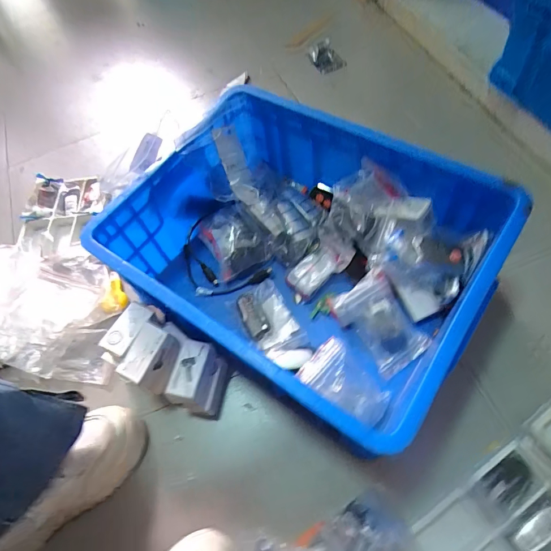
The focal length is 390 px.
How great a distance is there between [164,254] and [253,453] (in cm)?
31.5

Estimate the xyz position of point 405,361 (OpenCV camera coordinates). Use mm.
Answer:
(167, 111, 495)

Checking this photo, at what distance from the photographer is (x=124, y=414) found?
479 mm

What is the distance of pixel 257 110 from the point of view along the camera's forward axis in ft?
1.79

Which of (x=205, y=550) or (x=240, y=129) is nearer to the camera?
(x=205, y=550)

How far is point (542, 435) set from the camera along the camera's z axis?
421 mm

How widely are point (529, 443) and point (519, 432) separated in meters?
0.01

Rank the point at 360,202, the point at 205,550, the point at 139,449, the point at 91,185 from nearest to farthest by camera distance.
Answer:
the point at 205,550
the point at 139,449
the point at 360,202
the point at 91,185

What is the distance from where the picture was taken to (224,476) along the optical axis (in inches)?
19.02

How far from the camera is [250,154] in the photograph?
2.082 ft

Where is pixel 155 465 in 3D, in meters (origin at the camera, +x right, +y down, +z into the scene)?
(-0.152, 0.242, 0.491)

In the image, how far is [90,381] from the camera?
0.56 m

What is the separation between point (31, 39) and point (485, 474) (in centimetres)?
149.8

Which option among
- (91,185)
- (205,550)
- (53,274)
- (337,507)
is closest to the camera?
(205,550)

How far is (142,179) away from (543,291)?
58.0cm

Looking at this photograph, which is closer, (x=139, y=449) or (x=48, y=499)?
(x=48, y=499)

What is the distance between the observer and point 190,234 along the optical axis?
2.073 feet

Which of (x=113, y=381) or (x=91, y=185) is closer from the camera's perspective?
(x=113, y=381)

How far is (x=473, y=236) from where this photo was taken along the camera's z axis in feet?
1.57

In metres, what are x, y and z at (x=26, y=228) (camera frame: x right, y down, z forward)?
(-0.437, -0.083, 0.678)

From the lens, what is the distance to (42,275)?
0.60 meters

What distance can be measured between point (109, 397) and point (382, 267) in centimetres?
41.7

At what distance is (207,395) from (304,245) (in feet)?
0.82
